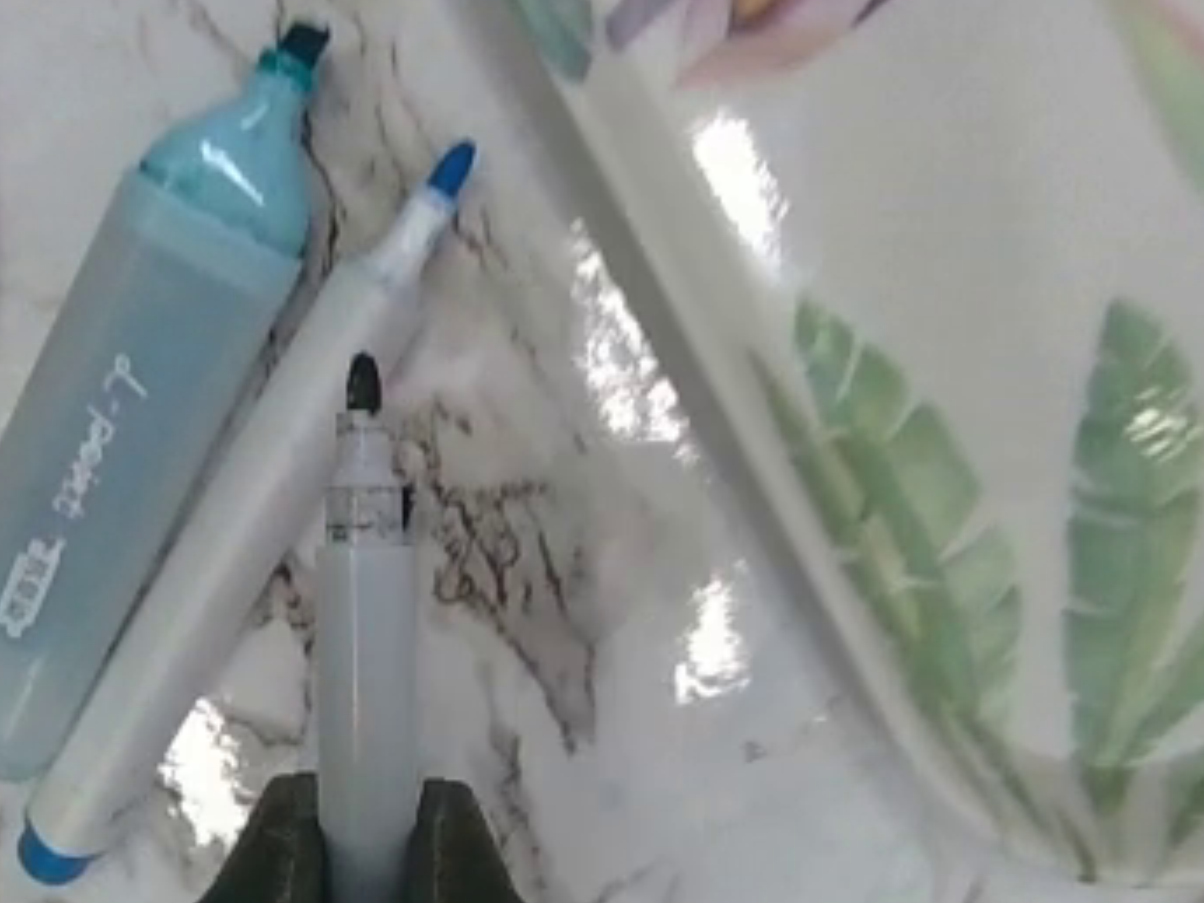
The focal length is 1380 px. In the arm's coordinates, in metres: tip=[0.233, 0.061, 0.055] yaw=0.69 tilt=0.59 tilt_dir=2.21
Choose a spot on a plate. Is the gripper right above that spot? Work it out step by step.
Plate: at (1072, 141)
Spot straight below the gripper: (385, 684)
Error right in the picture ≈ 0.086 m
Error up in the picture ≈ 0.070 m
Picture right, in the arm's axes = (cos(yaw), sin(yaw)) = (cos(0.69), sin(0.69)) = (0.771, 0.637)
Picture up, in the arm's axes = (-sin(yaw), cos(yaw)) = (-0.637, 0.771)
Move = error right × picture right + error up × picture up = 0.086 × (0.771, 0.637) + 0.070 × (-0.637, 0.771) = (0.022, 0.109) m
Target = tip + move = (0.233, 0.061) + (0.022, 0.109) = (0.255, 0.170) m
Distance to move = √(0.022² + 0.109²) = 0.111 m
Lined up (within 0.02 m)? 0.111 ≥ 0.02, so no
